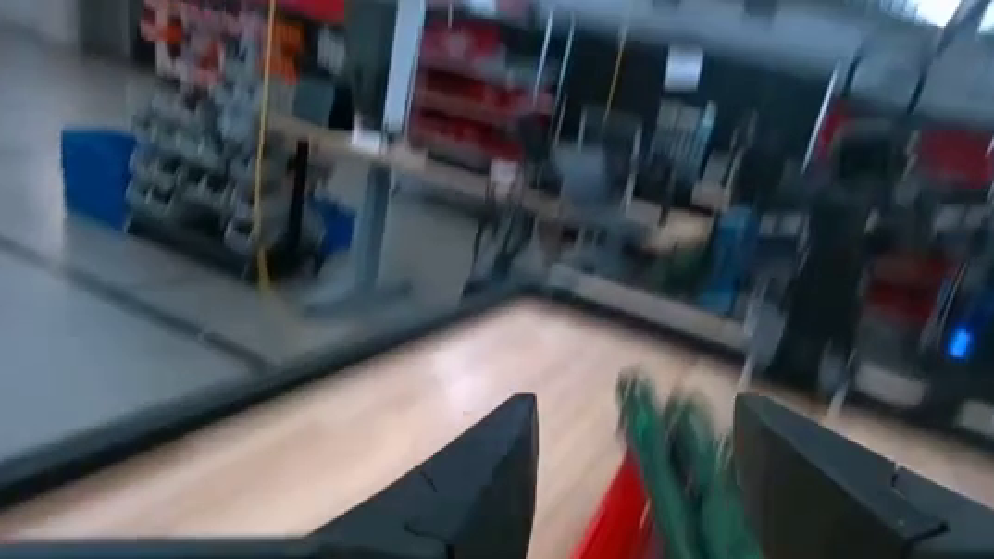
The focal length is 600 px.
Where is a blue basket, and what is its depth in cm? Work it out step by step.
Location: (93, 149)
Opposite edges: (98, 130), (98, 221)
Size in pixels = 221 - 130 = 91 px
Physical size: about 47.7 cm
Depth = focal length * physical size / size in pixels = 600 * 47.7 / 91 = 314.5 cm
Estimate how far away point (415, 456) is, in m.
0.425
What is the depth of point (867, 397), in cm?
69.7
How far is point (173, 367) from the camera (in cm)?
205.8
